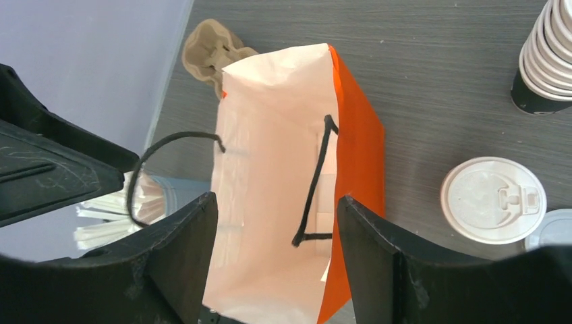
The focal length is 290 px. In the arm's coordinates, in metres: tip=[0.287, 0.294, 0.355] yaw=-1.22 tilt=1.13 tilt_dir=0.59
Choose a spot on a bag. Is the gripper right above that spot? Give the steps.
Bag: at (293, 94)
Spot straight below the gripper: (381, 216)
Offset right in the picture ≈ -0.047 m
Offset up in the picture ≈ 0.119 m
Picture right, in the arm's axes = (cos(yaw), sin(yaw)) = (cos(-1.22), sin(-1.22)) = (0.344, -0.939)
Picture up, in the arm's axes = (-sin(yaw), cos(yaw)) = (0.939, 0.344)
Move = offset right · picture right + offset up · picture up = -0.047 · (0.344, -0.939) + 0.119 · (0.939, 0.344) = (0.096, 0.085) m
New position = tip + move = (0.287, 0.294) + (0.096, 0.085) = (0.383, 0.379) m
Distance to move = √(0.096² + 0.085²) = 0.128 m
Lined up (within 0.02 m)? 0.128 ≥ 0.02, so no
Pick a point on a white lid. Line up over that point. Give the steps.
White lid: at (493, 195)
Spot straight below the gripper: (381, 216)
Offset right in the picture ≈ 0.128 m
Offset up in the picture ≈ 0.015 m
Picture right, in the arm's axes = (cos(yaw), sin(yaw)) = (cos(-1.22), sin(-1.22)) = (0.344, -0.939)
Picture up, in the arm's axes = (-sin(yaw), cos(yaw)) = (0.939, 0.344)
Move = offset right · picture right + offset up · picture up = 0.128 · (0.344, -0.939) + 0.015 · (0.939, 0.344) = (0.058, -0.115) m
New position = tip + move = (0.287, 0.294) + (0.058, -0.115) = (0.345, 0.179) m
Distance to move = √(0.058² + (-0.115)²) = 0.129 m
Lined up before moving (within 0.02 m)? 0.129 ≥ 0.02, so no
